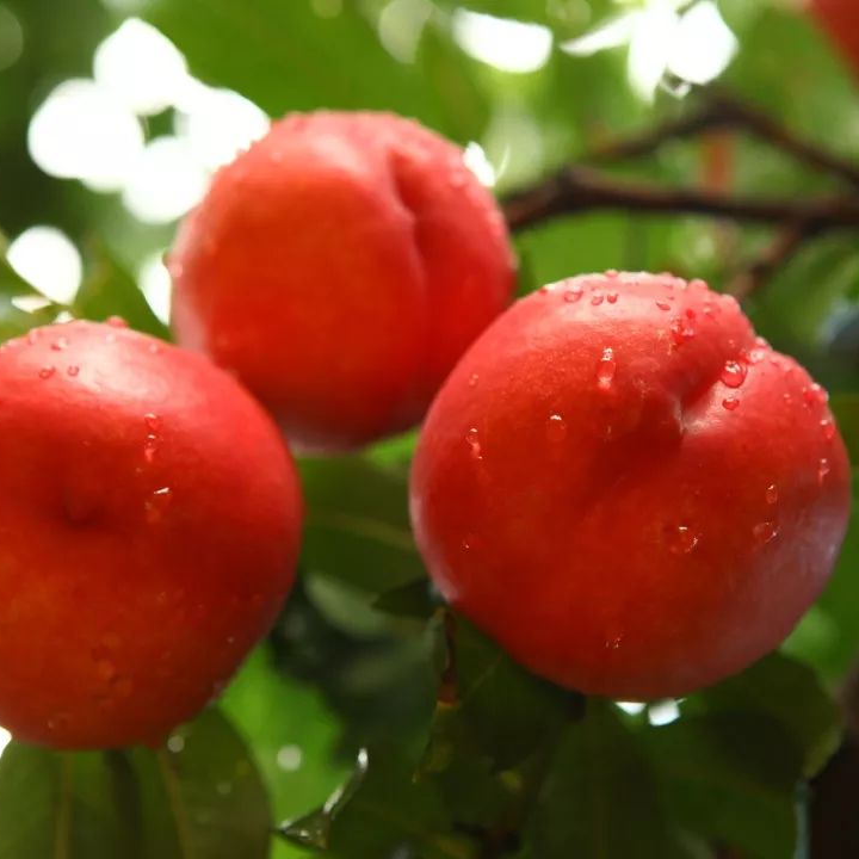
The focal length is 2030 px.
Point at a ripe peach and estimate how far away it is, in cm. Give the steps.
Pixel: (631, 484)
Opposite edges: (434, 403), (828, 573)
Size in pixels = √((828 - 434)² + (573 - 403)²) = 429 px
Real size ≈ 6.1 cm
Depth = focal length × real size / size in pixels = 2030 × 6.1 / 429 = 28.9 cm
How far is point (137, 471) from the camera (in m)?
0.297
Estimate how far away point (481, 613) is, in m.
0.299
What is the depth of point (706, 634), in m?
0.288
